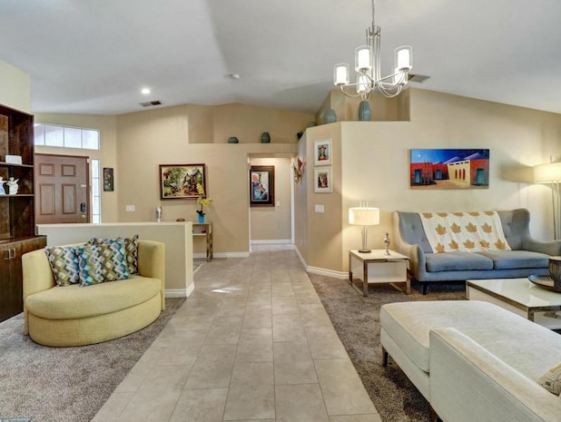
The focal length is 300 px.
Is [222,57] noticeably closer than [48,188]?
Yes

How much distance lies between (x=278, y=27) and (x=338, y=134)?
1802 millimetres

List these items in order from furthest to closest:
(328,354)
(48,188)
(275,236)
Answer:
(275,236), (48,188), (328,354)

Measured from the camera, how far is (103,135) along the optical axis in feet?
19.9

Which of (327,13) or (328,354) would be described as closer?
(328,354)

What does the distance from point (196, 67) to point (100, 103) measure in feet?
7.43

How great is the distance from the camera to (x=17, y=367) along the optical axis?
2.24m

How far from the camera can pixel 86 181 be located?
5755 millimetres

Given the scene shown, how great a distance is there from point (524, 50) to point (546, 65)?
53 centimetres

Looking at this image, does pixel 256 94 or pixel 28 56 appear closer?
pixel 28 56

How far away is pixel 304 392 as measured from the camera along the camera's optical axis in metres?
1.89

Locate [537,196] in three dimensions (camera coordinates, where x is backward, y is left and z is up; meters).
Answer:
(-4.81, -4.18, 0.24)

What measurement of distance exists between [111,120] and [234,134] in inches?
99.1

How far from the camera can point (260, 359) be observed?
2285 mm

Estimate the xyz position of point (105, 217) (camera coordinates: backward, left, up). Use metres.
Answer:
(-6.05, 3.53, -0.13)

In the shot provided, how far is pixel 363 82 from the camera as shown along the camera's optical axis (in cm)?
286

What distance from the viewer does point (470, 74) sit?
3.98 m

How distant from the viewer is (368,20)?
3094 mm

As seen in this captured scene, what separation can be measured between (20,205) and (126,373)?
2.80 m

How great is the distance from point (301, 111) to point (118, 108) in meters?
3.68

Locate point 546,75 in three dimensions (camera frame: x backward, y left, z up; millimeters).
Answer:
(-3742, -3373, 1712)

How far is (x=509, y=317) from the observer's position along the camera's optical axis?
5.97 feet

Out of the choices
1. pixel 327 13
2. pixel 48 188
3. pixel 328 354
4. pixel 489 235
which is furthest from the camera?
pixel 48 188
